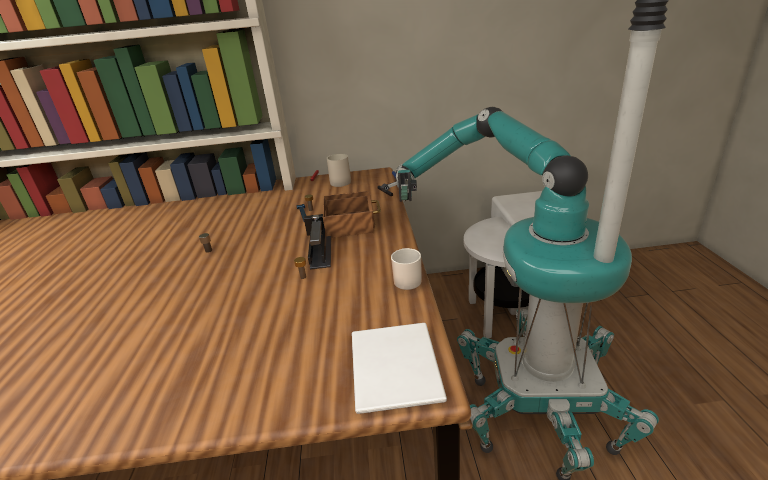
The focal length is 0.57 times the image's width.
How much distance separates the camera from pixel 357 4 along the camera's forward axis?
198.1 cm

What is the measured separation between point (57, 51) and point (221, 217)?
3.298 ft

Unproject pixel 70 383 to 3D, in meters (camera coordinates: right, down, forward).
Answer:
(-0.785, 0.359, 1.108)

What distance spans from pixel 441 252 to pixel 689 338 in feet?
4.233

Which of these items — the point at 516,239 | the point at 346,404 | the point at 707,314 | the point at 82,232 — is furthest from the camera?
the point at 707,314

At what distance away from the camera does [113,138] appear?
1.949m

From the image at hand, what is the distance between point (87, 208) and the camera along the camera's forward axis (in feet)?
6.903

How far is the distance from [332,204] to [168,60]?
3.310 ft

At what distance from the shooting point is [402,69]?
2.132 meters

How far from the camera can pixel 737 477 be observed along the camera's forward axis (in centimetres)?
149.8

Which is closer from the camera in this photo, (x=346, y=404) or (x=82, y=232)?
(x=346, y=404)

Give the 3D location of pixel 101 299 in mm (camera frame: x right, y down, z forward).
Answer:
(-911, 192, 1428)

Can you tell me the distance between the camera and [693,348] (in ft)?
6.612

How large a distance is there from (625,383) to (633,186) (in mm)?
1219

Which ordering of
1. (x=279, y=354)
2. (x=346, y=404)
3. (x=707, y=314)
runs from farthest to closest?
(x=707, y=314) > (x=279, y=354) > (x=346, y=404)

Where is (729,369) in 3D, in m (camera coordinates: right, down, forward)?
(1.480, 0.555, 1.895)

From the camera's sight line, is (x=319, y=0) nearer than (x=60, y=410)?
No

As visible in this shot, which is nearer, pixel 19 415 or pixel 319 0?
pixel 19 415

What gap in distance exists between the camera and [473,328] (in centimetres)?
225.4

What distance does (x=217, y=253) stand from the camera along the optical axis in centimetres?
163.1

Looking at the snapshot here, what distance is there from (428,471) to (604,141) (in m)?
1.902

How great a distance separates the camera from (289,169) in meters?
2.085

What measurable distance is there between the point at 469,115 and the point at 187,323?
1.664 meters
